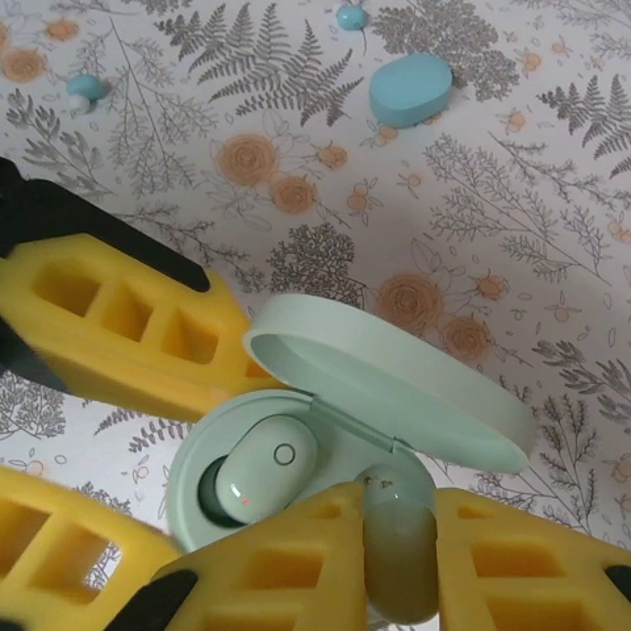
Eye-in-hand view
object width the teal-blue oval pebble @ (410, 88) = 6 cm
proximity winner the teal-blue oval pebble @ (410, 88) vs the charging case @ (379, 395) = the charging case
